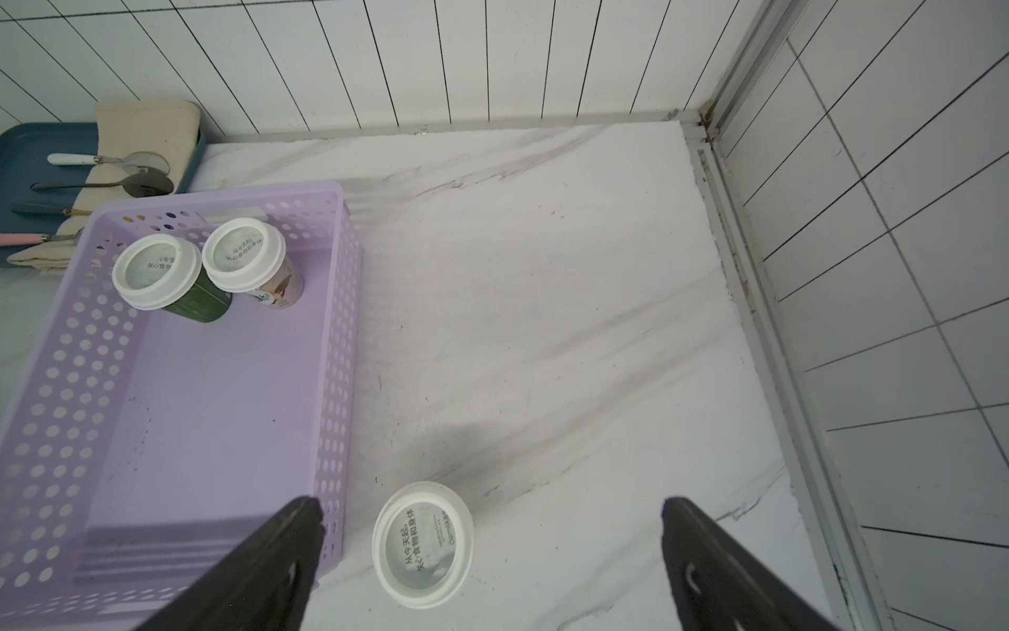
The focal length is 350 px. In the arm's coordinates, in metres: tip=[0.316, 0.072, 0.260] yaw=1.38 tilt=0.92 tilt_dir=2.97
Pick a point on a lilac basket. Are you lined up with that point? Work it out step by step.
Lilac basket: at (173, 424)
Spot straight below the gripper: (498, 506)
Offset right in the picture: about -0.321 m
Offset up in the picture: about 0.065 m
Picture right, in the arm's axes = (cos(yaw), sin(yaw)) = (cos(1.38), sin(1.38)) = (0.190, 0.982)
Picture up, in the arm's axes = (-sin(yaw), cos(yaw)) = (-0.982, 0.190)
Move = offset right * picture right + offset up * picture up = -0.321 * (0.190, 0.982) + 0.065 * (-0.982, 0.190) = (-0.125, -0.303) m
New position = tip + move = (0.316, 0.072) + (-0.125, -0.303) = (0.191, -0.231) m
Length of the move = sqrt((-0.125)^2 + (-0.303)^2) = 0.328 m
Lined up (within 0.02 m)? 0.328 >= 0.02, so no
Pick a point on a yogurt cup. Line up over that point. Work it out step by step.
Yogurt cup: at (247, 261)
Spot straight below the gripper: (498, 506)
Offset right in the picture: about -0.238 m
Offset up in the picture: about 0.192 m
Picture right, in the arm's axes = (cos(yaw), sin(yaw)) = (cos(1.38), sin(1.38)) = (0.190, 0.982)
Picture up, in the arm's axes = (-sin(yaw), cos(yaw)) = (-0.982, 0.190)
Move = offset right * picture right + offset up * picture up = -0.238 * (0.190, 0.982) + 0.192 * (-0.982, 0.190) = (-0.234, -0.197) m
New position = tip + move = (0.316, 0.072) + (-0.234, -0.197) = (0.082, -0.125) m
Length of the move = sqrt((-0.234)^2 + (-0.197)^2) = 0.306 m
Lined up already (within 0.02 m)? 0.306 >= 0.02, so no
